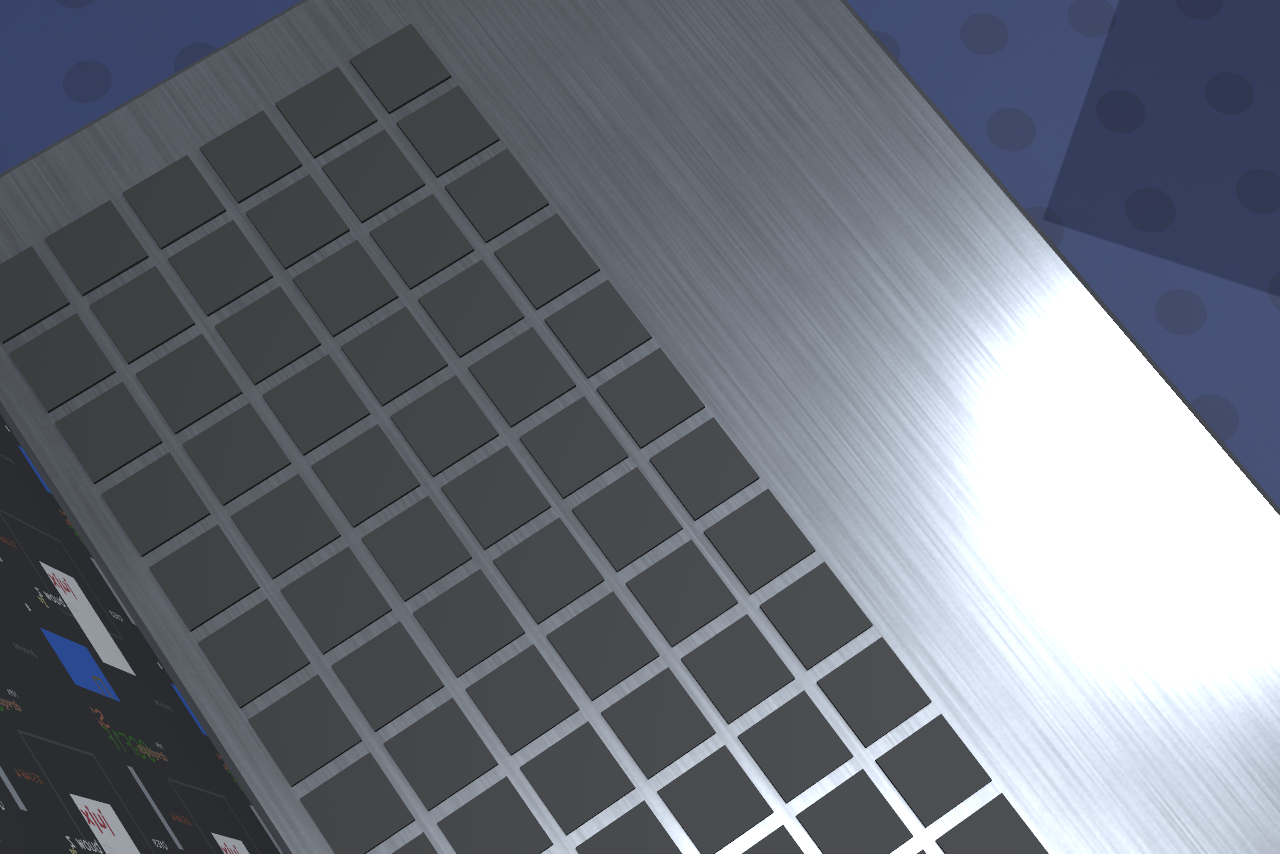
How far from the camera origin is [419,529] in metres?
0.472

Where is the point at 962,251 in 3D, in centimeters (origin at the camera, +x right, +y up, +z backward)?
(6.8, 3.7, -49.6)

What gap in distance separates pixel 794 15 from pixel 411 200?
3.71 inches

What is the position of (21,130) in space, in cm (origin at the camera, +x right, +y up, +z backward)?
(-13.7, 6.6, -52.2)

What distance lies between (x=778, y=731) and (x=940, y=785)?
3.3 cm

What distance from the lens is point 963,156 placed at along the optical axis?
0.505 m

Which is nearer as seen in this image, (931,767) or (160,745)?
(160,745)

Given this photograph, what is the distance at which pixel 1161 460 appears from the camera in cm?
47.8

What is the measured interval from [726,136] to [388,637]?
132mm

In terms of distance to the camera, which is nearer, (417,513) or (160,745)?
(160,745)

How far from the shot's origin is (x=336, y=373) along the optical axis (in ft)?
1.591

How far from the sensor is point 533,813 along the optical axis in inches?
17.75

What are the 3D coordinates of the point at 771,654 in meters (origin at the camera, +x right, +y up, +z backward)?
(0.026, -0.045, -0.462)

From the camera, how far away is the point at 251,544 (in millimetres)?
471

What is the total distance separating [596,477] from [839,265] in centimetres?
7.0

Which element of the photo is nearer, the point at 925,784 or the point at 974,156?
the point at 925,784

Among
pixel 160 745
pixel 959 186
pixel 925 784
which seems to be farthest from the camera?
pixel 959 186

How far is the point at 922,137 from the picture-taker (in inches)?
19.94

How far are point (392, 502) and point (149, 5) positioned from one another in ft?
0.458

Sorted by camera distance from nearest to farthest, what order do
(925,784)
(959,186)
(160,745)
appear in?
(160,745)
(925,784)
(959,186)

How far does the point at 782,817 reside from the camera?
0.451 m

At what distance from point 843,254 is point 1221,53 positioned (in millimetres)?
105

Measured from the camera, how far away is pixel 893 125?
1.665 ft
